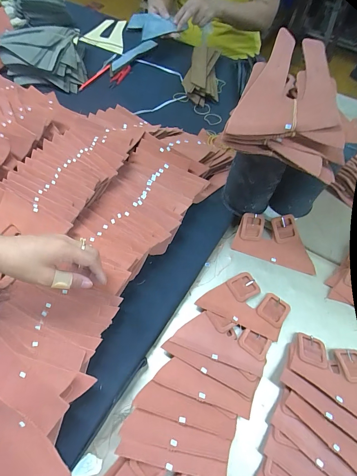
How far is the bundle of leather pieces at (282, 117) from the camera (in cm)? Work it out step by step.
Edge pixels: (323, 43), (278, 159)
Physical size ≈ 17.9 cm
Size in the image = √((323 - 278)² + (159 - 43)²) = 124 px
Focal length ≈ 280 px
Depth = focal length × physical size / size in the image = 280 × 17.9 / 124 = 40.4 cm
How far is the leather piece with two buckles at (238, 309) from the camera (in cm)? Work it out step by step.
Edge pixels: (195, 302), (278, 339)
Physical size ≈ 16.1 cm
Size in the image = √((278 - 195)² + (339 - 302)²) = 91 px
Depth = focal length × physical size / size in the image = 280 × 16.1 / 91 = 49.5 cm
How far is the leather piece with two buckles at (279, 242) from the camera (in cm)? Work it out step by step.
Edge pixels: (231, 243), (315, 271)
Physical size ≈ 17.5 cm
Size in the image = √((315 - 231)² + (271 - 243)²) = 89 px
Depth = focal length × physical size / size in the image = 280 × 17.5 / 89 = 55.1 cm
